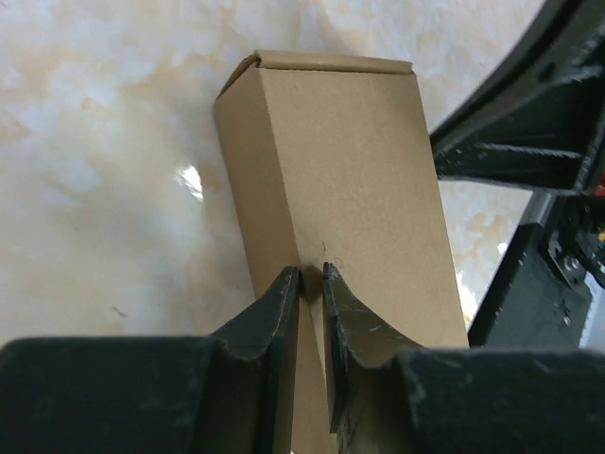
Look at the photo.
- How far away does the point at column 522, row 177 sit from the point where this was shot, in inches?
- ~7.7 in.
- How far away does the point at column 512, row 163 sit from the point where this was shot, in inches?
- ~7.6 in.
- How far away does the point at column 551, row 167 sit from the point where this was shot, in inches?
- ~7.4 in.
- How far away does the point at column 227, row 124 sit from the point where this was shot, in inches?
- ~6.9 in.
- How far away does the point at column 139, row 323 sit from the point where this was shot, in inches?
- ~6.3 in.
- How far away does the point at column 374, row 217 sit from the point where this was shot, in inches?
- ~6.5 in.
